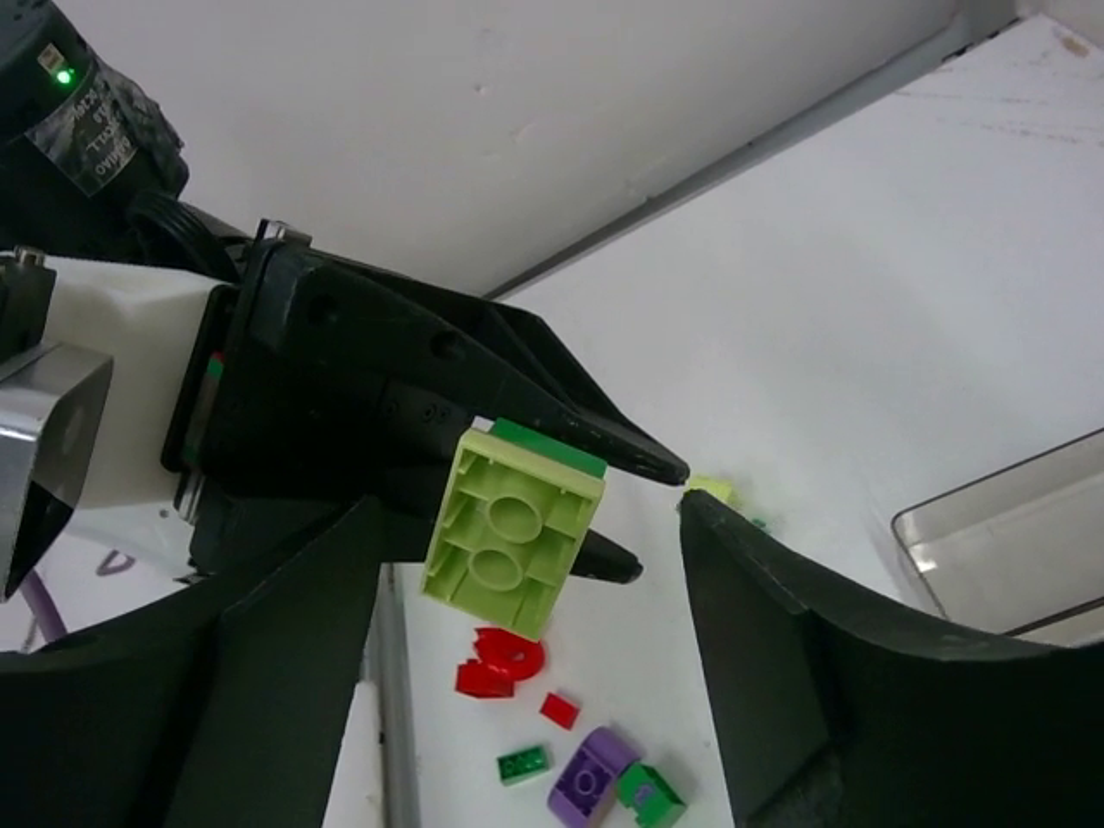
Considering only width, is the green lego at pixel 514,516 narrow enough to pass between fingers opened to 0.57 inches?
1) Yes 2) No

2) No

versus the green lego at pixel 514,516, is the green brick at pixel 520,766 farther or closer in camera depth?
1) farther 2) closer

1) farther

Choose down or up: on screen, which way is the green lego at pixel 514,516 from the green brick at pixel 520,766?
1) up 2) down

1) up

